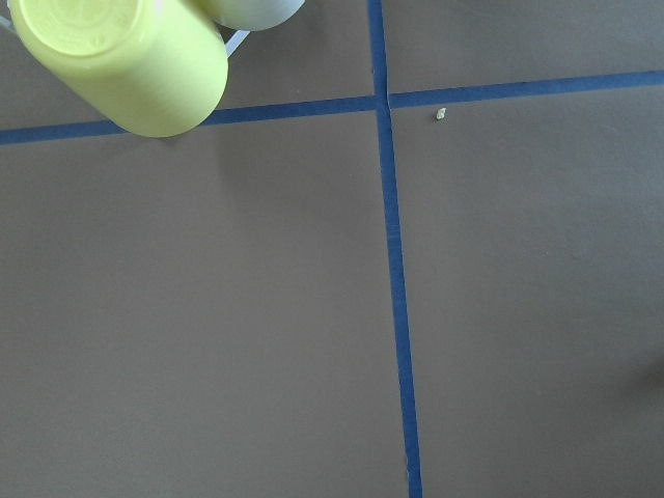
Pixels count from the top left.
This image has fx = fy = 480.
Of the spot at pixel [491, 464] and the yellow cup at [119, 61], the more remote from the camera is the spot at pixel [491, 464].
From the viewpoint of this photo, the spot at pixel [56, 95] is 13.0 in away.
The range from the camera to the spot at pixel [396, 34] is 13.0 in.
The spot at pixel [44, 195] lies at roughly 13.2 in from the camera.
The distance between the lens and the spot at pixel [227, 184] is 13.2 in.
